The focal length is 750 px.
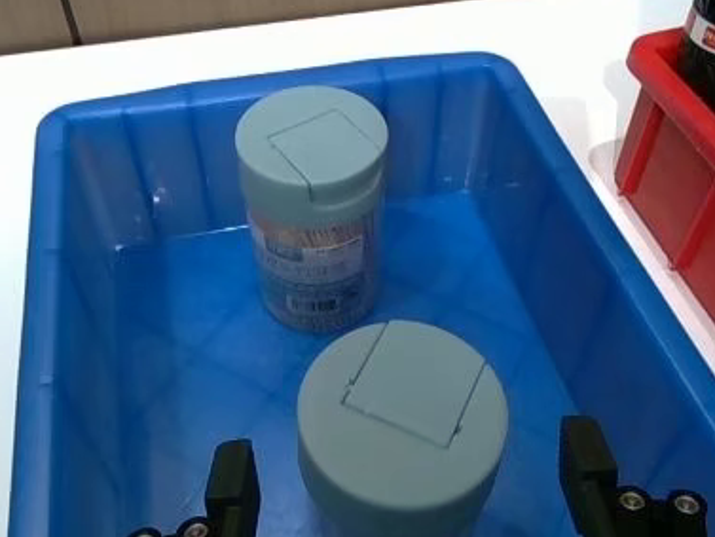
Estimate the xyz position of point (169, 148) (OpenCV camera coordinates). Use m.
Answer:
(-0.069, -0.044, 0.273)

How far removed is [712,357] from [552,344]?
0.068m

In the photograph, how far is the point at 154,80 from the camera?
38.5cm

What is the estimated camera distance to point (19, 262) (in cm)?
30.5

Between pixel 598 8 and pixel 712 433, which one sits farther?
pixel 598 8

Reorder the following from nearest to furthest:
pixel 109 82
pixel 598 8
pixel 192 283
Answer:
pixel 192 283, pixel 109 82, pixel 598 8

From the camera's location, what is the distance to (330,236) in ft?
0.762

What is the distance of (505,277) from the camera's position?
0.297m

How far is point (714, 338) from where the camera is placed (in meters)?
0.289

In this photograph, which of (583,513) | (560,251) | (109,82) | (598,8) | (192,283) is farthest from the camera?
(598,8)

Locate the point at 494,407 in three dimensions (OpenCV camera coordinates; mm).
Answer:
(31, 31, 171)

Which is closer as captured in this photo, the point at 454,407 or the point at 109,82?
the point at 454,407

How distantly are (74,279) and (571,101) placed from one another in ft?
0.888

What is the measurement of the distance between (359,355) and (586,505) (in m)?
0.059

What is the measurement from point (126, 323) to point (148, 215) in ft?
0.142

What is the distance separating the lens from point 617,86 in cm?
39.6

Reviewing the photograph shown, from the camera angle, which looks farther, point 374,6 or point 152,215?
point 374,6

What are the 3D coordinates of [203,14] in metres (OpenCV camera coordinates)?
(-0.086, -0.142, 0.409)

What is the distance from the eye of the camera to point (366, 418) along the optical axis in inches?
6.62

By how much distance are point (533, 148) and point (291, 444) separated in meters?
0.130

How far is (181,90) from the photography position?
0.264m

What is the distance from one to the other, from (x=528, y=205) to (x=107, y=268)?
0.513 feet

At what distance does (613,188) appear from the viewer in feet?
1.124
